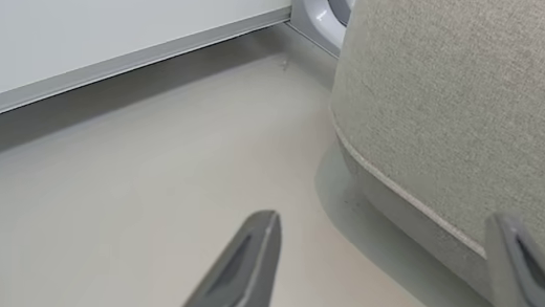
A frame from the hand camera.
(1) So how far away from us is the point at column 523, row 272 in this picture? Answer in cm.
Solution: 7.7
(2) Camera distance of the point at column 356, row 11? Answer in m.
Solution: 0.401
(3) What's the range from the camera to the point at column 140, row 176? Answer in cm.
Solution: 55.4
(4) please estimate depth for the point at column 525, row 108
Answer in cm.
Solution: 29.3
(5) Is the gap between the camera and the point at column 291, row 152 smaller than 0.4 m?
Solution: No.
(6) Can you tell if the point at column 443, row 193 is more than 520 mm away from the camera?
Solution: No.
